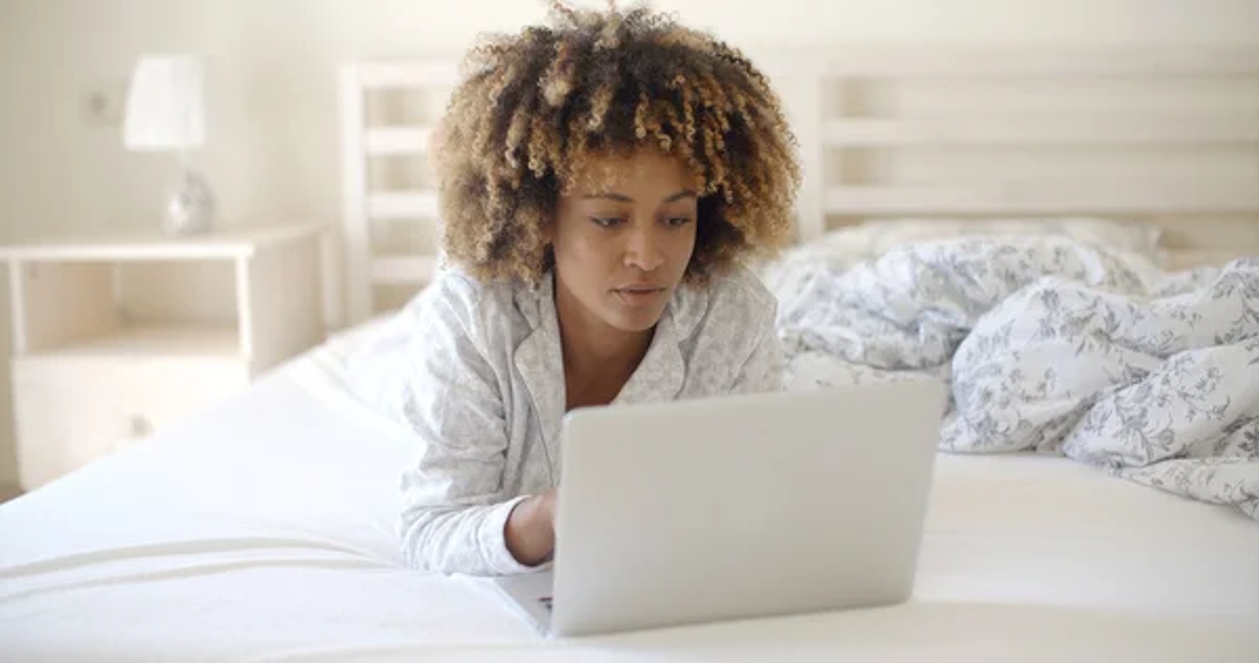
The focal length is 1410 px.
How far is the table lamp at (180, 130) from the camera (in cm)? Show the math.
Edge pixels: (159, 55), (173, 234)
Real size ≈ 34.3 cm
Apparent size = √((173 - 159)² + (234 - 55)²) = 180 px
Depth = focal length × real size / apparent size = 1410 × 34.3 / 180 = 268.7 cm
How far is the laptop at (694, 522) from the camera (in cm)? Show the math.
Edge pixels: (498, 578), (921, 539)
Real size ≈ 30.5 cm
Apparent size = √((921 - 498)² + (578 - 539)²) = 425 px
Depth = focal length × real size / apparent size = 1410 × 30.5 / 425 = 101.2 cm
